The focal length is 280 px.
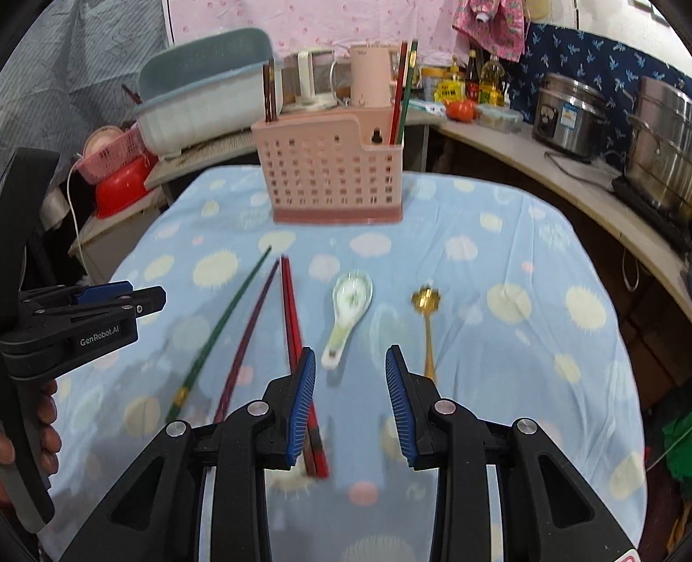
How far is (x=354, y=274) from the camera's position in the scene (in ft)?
0.914

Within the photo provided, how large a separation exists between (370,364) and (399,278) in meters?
0.104

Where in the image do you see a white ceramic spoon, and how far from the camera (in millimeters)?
[349, 309], 254 millimeters

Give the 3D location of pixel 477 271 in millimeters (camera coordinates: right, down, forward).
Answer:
(145, -12, 285)

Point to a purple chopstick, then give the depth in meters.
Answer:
(249, 331), 0.251 meters

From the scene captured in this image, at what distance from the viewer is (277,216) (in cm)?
38.7

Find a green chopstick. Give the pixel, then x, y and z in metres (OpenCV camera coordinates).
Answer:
(214, 340), at (-0.129, 0.058, 0.246)

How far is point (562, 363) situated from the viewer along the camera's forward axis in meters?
0.187

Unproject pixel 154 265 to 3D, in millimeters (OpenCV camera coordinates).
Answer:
(-283, -24, 339)

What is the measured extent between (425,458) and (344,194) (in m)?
0.324

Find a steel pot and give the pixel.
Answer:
[665,143]

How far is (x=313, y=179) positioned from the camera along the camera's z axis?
1.087ft

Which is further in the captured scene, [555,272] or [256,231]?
[256,231]

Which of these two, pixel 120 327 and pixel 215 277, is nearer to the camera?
pixel 120 327

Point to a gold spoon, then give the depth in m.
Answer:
[427, 327], 0.240 m

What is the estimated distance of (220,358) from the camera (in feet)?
0.763

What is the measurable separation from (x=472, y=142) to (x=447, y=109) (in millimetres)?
257

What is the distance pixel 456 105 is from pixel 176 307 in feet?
3.055

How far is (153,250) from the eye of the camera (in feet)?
1.198

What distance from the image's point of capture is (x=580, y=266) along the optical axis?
0.877 ft

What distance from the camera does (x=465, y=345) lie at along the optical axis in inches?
8.64

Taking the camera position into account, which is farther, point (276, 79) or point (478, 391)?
point (276, 79)

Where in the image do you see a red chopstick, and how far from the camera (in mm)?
(294, 331), 248 mm
